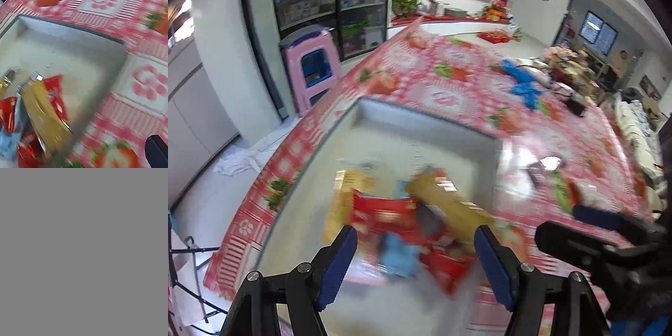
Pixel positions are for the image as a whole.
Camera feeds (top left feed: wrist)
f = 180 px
Question: The spot at pixel (36, 45) vs the spot at pixel (150, 44): is the first one farther from the camera? Return JSON.
Answer: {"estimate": true}

Question: At what distance from the camera does the grey tray at (68, 35) appear? Report lengths in mm. Return JSON.
Answer: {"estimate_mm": 254}

Question: What is the distance between the camera and the spot at pixel (109, 64)? Report lengths in mm. Return JSON.
Answer: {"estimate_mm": 226}

Question: What's the range from the camera to the spot at pixel (24, 60)? Report lengths in mm. Return JSON.
Answer: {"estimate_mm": 268}

